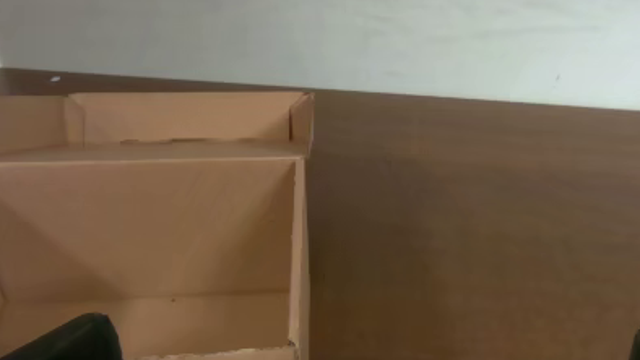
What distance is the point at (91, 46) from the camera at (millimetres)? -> Estimated at 673 mm.
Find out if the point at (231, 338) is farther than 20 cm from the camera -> Yes
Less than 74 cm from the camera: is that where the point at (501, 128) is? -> Yes
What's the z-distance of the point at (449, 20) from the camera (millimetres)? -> The point at (449, 20) sits about 559 mm away.
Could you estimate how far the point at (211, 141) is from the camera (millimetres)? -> Roughly 418 mm.
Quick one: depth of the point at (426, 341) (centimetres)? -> Depth: 31.6 cm.
